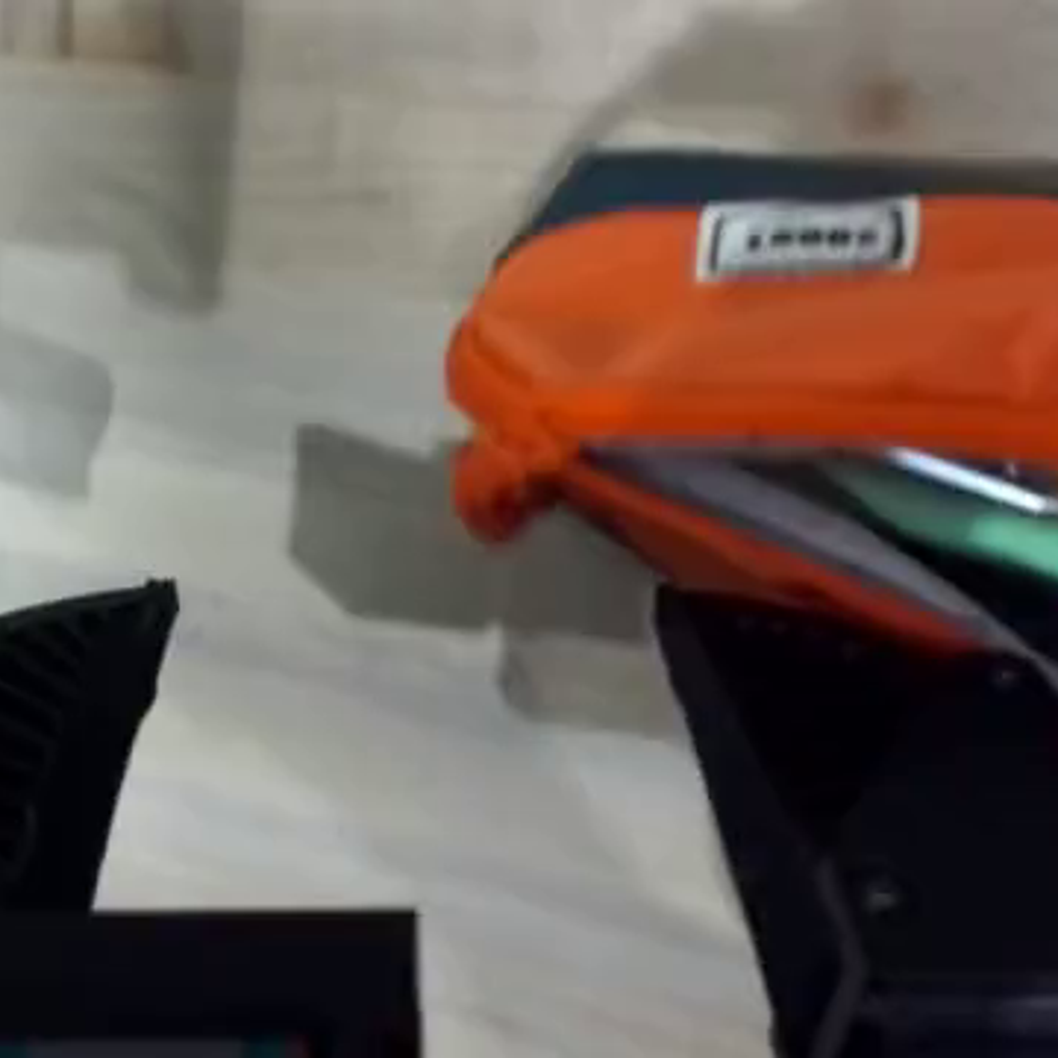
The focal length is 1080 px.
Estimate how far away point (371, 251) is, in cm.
26.5
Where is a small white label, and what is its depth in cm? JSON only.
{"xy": [759, 236], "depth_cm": 19.7}
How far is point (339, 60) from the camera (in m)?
0.254
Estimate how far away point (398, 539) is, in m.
0.284
